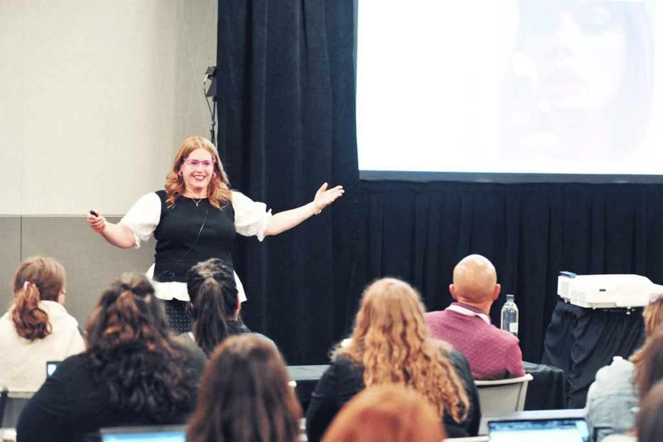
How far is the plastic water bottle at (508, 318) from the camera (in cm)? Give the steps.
Edge pixels: (510, 294), (510, 332)
Physical size ~ 22.1 cm
Size in pixels = 332 - 294 = 38 px
Focal length ~ 1420 px
Depth = focal length * physical size / size in pixels = 1420 * 22.1 / 38 = 825.8 cm
